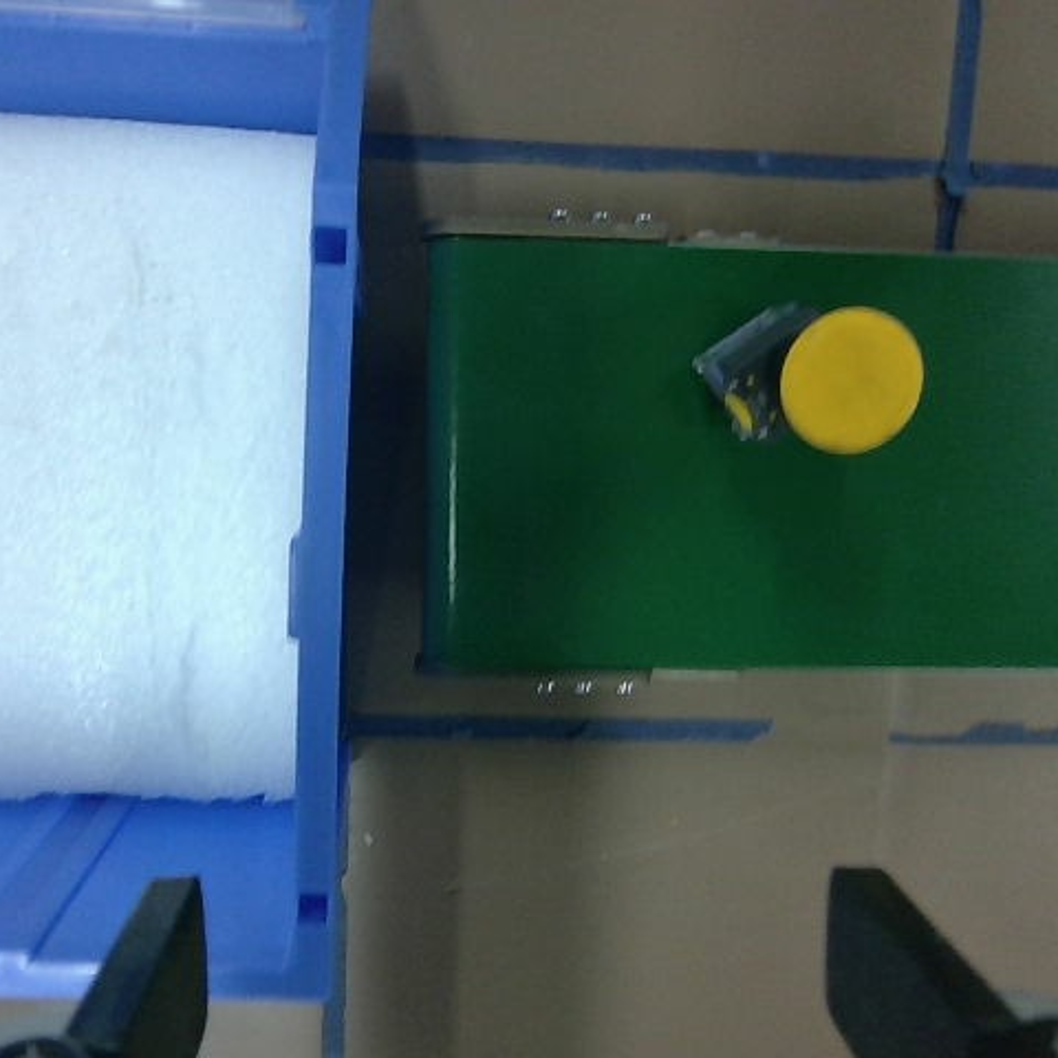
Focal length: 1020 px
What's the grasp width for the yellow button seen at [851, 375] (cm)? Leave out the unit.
4.3
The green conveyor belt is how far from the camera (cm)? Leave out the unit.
35.3
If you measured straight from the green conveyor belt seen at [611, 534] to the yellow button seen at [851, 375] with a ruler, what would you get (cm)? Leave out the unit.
9.2
